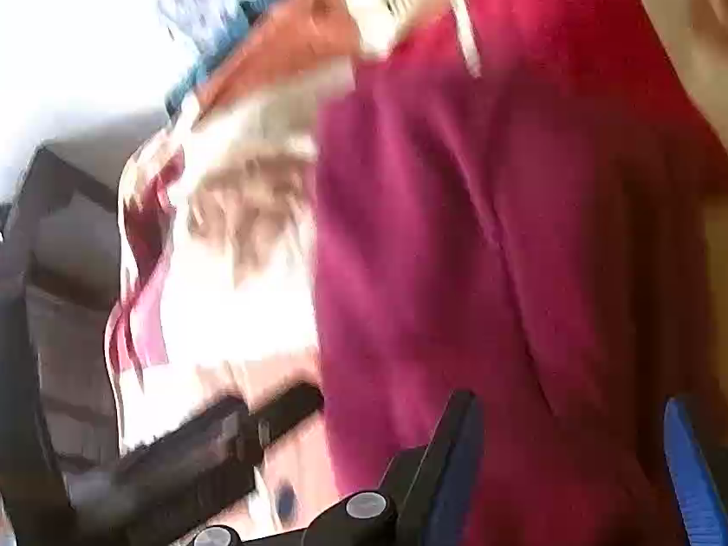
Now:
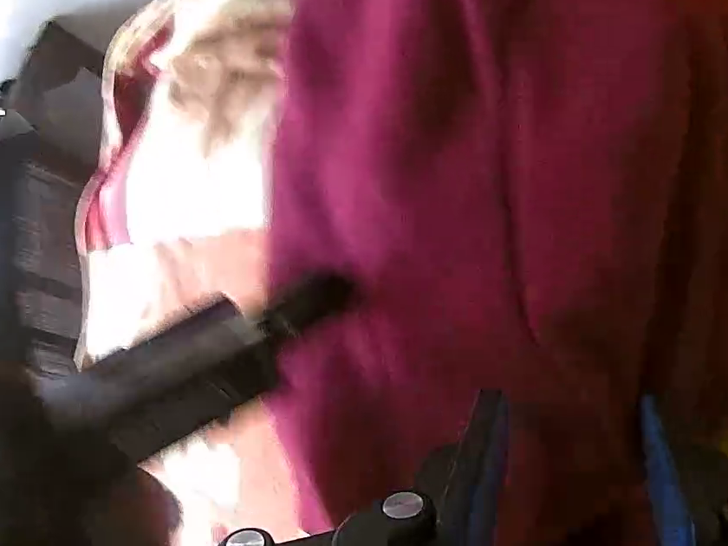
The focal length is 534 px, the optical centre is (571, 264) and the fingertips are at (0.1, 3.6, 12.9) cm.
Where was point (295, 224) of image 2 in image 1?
[342, 346]
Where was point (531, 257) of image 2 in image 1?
[534, 348]
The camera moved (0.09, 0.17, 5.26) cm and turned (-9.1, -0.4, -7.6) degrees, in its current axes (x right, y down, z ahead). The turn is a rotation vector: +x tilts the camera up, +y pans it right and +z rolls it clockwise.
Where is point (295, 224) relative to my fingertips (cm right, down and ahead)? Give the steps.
Same point in image 1: (342, 346)
Lens distortion: too large to triangulate
Depth ≈ 18.2 cm
Right of the camera ≈ -10.4 cm
Down from the camera ≈ -1.5 cm
From the fingertips = (right, down, depth) - fingertips = (-10.4, -1.5, 18.2) - (0.1, 3.6, 12.9) = (-10.5, -5.1, 5.3) cm
Is that point where the fingertips would close? no
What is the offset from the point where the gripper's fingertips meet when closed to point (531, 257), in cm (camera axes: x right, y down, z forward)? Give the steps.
Same point in image 1: (534, 348)
Lens distortion: small
With the camera's turn undone = (534, 348) rotated by (9.1, 0.4, 7.6) degrees = (533, 257)
Shift in x = 533 - 531 = 2 px, too small to triangulate
Depth ≈ 14.0 cm
Right of the camera = (x - centre x) × depth / focal length = (531 - 571) × 14.0 / 534 = -1.0 cm
Down from the camera = (y - centre y) × depth / focal length = (257 - 264) × 14.0 / 534 = -0.2 cm
From the fingertips = (right, down, depth) - fingertips = (-1.0, -0.2, 14.0) - (0.1, 3.6, 12.9) = (-1.1, -3.8, 1.1) cm
Is that point where the fingertips would close? no
